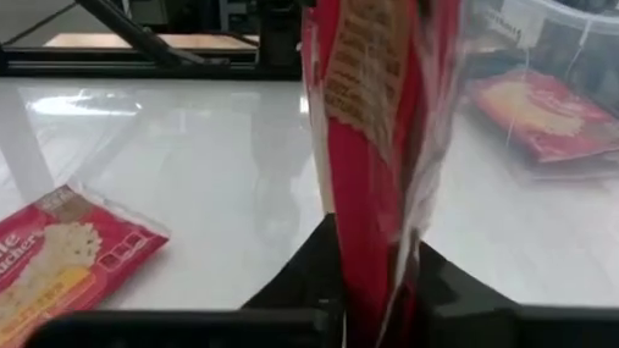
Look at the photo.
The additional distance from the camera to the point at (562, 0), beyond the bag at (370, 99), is 15 inches.
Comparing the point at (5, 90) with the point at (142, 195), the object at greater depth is the point at (5, 90).
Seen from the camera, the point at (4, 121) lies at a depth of 15 inches.
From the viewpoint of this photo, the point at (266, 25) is 19 inches away.
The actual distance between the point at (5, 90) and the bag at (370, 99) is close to 21 inches.
